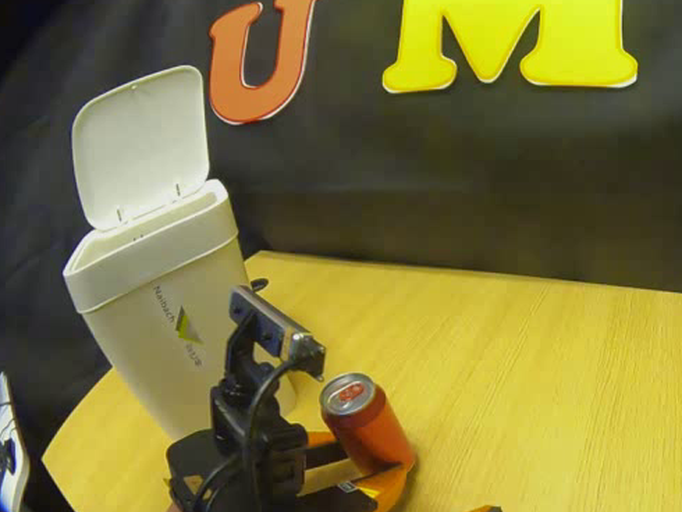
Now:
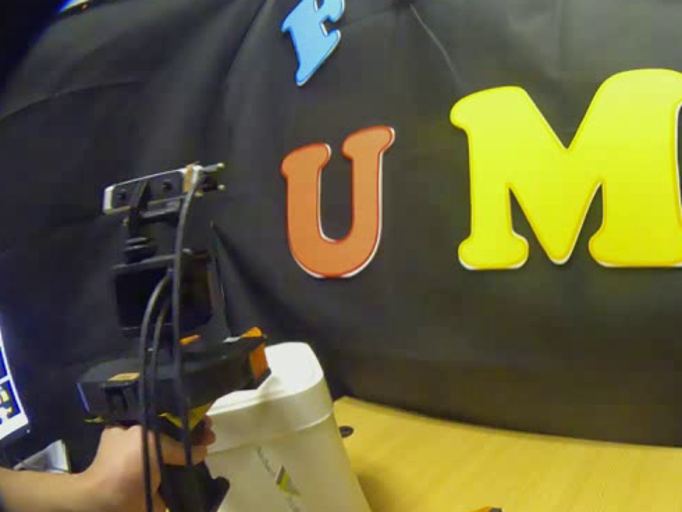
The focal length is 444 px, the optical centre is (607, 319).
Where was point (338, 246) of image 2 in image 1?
[258, 91]
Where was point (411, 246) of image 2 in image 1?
[333, 81]
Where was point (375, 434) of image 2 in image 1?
[289, 283]
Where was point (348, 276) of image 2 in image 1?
[265, 118]
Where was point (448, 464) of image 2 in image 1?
[363, 308]
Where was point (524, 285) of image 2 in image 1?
[448, 111]
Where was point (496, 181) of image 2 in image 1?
[429, 10]
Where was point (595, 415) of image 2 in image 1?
[514, 250]
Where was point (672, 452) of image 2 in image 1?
[594, 292]
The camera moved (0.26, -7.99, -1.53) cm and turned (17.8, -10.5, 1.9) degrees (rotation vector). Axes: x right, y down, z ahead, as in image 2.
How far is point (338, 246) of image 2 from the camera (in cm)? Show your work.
Same point in image 1: (258, 91)
Lens distortion: too large to triangulate
Estimated depth ~ 68.2 cm
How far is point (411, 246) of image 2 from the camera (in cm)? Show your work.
Same point in image 1: (333, 81)
Lens distortion: too large to triangulate
Estimated depth ~ 65.3 cm
